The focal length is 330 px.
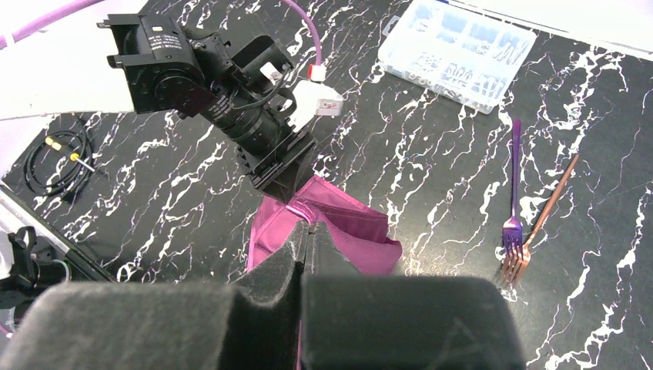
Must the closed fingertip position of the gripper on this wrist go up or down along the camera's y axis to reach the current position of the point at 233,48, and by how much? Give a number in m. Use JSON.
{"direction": "up", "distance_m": 0.154}

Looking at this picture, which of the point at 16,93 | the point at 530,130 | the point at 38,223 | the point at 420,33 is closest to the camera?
the point at 16,93

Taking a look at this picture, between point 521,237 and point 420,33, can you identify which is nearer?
point 521,237

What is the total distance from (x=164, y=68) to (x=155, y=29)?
42 millimetres

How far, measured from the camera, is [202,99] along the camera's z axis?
31.8 cm

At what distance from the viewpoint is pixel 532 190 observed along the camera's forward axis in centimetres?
46.5

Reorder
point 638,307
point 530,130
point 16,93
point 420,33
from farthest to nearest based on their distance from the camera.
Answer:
point 420,33 > point 530,130 > point 638,307 > point 16,93

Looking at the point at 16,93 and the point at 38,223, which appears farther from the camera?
the point at 38,223

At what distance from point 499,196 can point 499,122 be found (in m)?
0.119

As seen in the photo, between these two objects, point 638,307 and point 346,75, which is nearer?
point 638,307

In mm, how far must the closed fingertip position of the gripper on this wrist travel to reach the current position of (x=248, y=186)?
419

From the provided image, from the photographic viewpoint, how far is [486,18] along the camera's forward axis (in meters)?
0.530

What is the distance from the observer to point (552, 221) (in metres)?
0.447

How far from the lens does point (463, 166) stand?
49.4 cm

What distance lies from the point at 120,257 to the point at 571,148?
2.366 feet

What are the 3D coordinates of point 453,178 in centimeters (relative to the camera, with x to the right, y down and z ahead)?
(18.7, -1.5, 49.1)

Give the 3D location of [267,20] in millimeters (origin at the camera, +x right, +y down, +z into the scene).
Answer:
(-118, -333, 659)

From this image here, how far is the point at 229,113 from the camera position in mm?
354

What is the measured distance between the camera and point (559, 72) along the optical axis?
0.512m

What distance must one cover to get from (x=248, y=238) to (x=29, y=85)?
0.329 metres

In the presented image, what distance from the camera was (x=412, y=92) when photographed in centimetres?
54.8

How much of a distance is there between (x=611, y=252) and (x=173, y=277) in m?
0.618

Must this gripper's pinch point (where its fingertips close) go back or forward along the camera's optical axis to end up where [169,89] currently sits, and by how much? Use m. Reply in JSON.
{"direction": "forward", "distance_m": 0.140}

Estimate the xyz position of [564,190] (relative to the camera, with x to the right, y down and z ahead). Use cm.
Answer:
(32.7, 0.2, 45.7)

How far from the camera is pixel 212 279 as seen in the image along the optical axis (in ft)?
1.678

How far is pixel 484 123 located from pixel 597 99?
16.3 centimetres

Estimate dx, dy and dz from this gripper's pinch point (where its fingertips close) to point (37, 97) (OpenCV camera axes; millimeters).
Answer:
(-219, -89, 109)
